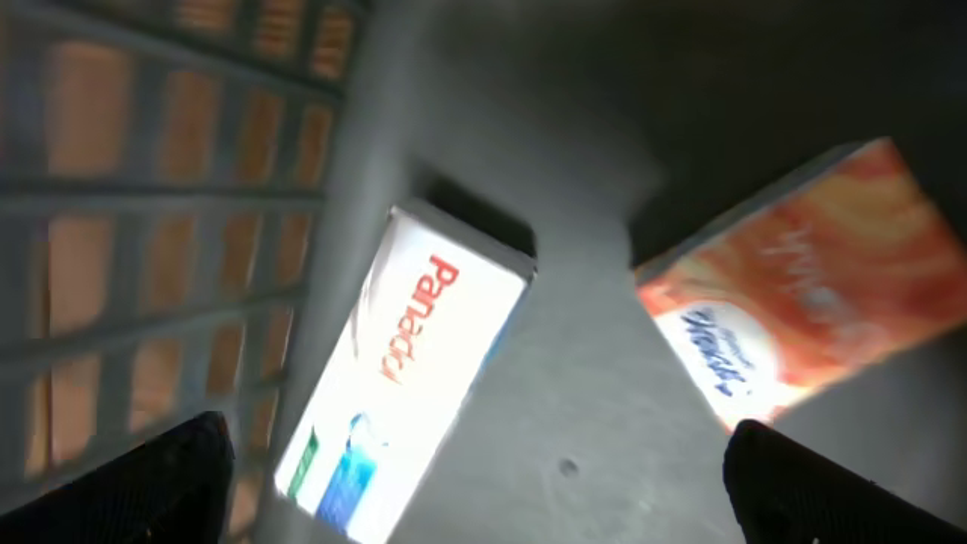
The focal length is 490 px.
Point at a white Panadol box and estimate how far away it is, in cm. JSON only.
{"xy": [405, 380], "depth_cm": 17.0}
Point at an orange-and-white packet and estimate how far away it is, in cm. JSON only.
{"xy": [801, 287], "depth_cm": 12.8}
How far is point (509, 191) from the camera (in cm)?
17.1
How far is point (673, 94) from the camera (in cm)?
15.3
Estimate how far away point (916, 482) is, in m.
0.148
